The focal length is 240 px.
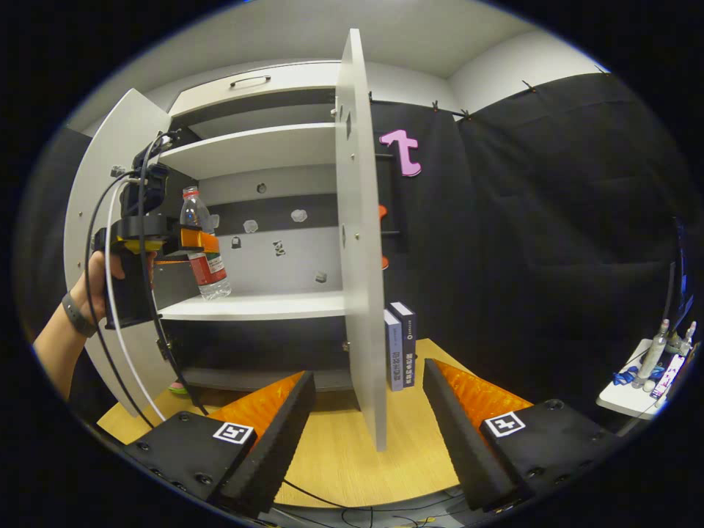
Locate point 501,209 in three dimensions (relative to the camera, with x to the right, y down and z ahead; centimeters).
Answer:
(70.5, -30.1, 92.3)

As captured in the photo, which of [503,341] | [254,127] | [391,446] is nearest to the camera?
[391,446]

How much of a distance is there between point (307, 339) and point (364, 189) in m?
0.77

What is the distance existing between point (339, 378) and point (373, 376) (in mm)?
433

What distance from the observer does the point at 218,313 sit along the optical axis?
1.626 ft

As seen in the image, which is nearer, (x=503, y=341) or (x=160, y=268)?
(x=160, y=268)

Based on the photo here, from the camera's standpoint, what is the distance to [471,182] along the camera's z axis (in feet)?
3.46

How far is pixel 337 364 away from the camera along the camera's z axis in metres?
0.68

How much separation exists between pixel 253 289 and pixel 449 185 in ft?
3.40

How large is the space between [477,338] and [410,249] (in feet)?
2.24

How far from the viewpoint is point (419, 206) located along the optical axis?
104.2cm

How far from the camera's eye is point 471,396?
0.09m

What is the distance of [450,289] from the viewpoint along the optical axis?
42.62 inches

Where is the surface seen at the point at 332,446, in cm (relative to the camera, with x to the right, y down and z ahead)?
(-5.4, 51.0, 40.7)

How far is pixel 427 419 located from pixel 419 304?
0.65 metres

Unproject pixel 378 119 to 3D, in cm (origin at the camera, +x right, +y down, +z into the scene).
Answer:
(12.6, -85.2, 99.9)

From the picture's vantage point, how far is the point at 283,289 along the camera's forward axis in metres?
0.80

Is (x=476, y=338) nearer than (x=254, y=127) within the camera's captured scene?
No

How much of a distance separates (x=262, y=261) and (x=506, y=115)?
1.35 metres

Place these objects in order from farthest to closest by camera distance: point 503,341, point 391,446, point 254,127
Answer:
point 503,341 > point 254,127 > point 391,446

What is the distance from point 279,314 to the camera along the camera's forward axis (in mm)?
509

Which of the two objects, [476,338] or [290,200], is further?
[476,338]

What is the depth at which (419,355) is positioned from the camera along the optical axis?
36.63 inches
